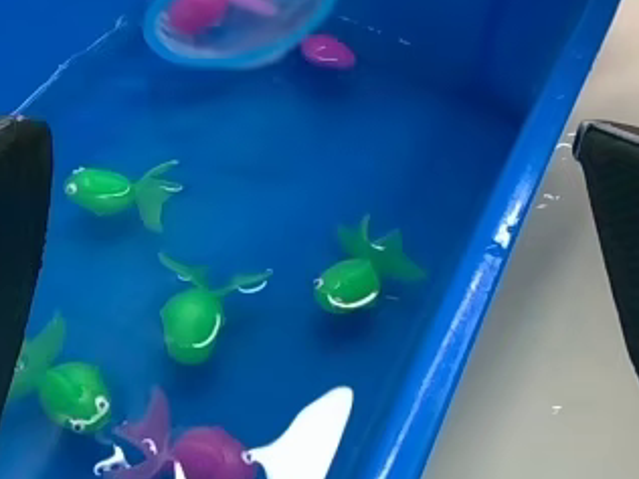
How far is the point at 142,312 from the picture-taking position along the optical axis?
238 mm

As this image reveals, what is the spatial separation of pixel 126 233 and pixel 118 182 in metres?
0.018

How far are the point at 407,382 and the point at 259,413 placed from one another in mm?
65

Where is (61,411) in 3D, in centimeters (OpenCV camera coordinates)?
(-6.8, 4.5, 20.6)

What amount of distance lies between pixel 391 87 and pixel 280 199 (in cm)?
7.5

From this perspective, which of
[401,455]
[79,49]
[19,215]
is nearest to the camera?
[19,215]

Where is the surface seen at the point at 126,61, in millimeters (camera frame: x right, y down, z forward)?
(-79, -72, 312)

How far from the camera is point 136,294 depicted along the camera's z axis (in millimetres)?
242

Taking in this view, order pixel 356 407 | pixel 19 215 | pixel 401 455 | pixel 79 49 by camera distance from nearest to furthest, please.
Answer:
1. pixel 19 215
2. pixel 401 455
3. pixel 356 407
4. pixel 79 49

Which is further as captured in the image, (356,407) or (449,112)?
(449,112)

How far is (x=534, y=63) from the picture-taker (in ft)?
0.946

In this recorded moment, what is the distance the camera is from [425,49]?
0.303 m

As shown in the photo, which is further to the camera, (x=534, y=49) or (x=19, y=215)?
(x=534, y=49)

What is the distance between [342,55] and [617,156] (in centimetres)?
23.5

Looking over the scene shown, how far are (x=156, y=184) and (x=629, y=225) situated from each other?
208mm

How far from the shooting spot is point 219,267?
25.2 centimetres

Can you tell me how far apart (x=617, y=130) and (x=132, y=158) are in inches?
8.57

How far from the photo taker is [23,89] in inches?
10.74

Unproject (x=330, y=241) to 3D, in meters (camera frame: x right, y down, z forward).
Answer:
(0.003, 0.000, 0.262)

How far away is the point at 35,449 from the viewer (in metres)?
0.205

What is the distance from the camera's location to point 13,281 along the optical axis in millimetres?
79

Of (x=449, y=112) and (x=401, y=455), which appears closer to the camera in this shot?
(x=401, y=455)

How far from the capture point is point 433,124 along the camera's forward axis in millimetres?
306
